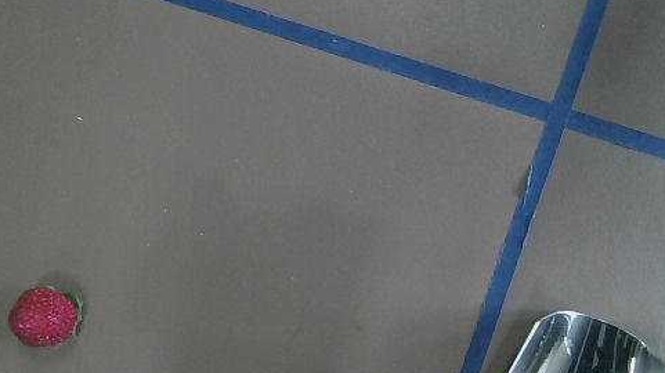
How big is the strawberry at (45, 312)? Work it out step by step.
True span ~ 3.1 cm
Endpoints: (45, 286), (45, 346)
Span in the image = 346 - 286 = 60 px
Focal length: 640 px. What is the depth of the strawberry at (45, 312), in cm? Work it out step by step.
Distance from the camera = focal length * true span / span in the image = 640 * 3.1 / 60 = 33.1 cm
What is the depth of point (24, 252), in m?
0.346
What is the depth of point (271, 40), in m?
0.339
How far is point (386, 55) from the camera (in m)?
0.337
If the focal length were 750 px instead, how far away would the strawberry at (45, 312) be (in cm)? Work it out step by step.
Distance from the camera = focal length * true span / span in the image = 750 * 3.1 / 60 = 38.8 cm
